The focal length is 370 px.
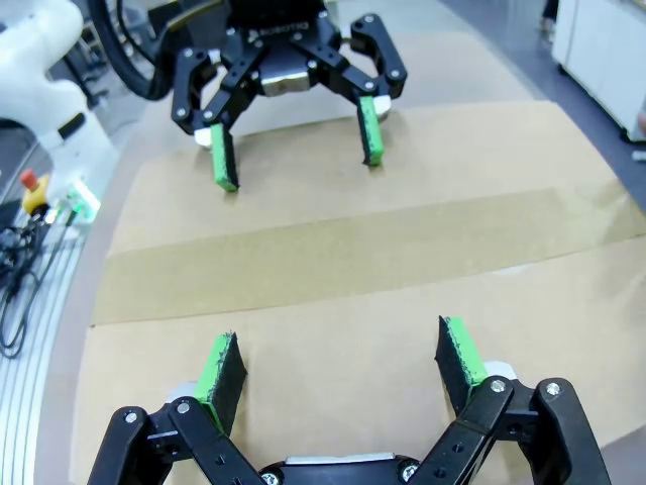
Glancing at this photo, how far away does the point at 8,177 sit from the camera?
6.637 ft

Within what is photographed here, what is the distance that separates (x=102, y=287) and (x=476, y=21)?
3.31 meters

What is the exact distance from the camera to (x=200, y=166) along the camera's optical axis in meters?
0.25

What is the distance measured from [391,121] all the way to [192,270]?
166mm

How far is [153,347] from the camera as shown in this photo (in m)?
0.16

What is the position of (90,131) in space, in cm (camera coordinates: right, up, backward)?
(-38.9, 19.7, -50.7)

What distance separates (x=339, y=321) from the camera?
0.15 m

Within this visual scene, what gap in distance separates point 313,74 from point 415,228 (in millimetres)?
119

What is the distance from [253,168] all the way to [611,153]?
2.00 m

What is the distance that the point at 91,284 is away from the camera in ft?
1.10

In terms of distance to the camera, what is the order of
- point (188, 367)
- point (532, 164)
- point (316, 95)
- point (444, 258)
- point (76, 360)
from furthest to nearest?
point (316, 95) > point (76, 360) > point (532, 164) > point (444, 258) > point (188, 367)

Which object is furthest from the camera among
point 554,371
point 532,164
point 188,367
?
point 532,164

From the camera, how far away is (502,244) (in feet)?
0.57

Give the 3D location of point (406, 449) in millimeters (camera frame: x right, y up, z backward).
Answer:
(30, -71, -117)

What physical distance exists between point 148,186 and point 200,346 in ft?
0.46

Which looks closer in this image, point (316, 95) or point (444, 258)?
point (444, 258)

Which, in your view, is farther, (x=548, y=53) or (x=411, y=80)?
(x=548, y=53)

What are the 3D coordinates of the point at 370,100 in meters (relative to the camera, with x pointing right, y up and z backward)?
(0.028, 0.089, -0.206)

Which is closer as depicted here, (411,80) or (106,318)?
(106,318)

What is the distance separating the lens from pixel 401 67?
204 mm

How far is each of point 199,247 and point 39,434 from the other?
0.27 metres

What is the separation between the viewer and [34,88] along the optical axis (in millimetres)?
379

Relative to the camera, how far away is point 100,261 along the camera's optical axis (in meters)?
0.35
